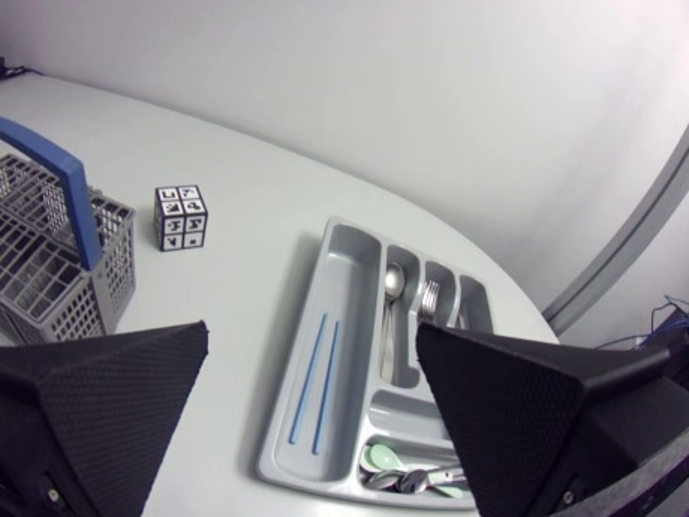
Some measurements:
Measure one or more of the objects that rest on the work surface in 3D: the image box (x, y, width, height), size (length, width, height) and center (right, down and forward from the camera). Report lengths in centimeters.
black and white cube: [154, 186, 54, 66], [6.5, 6.0, 6.0], [-21.5, -4.8, 40.4] cm

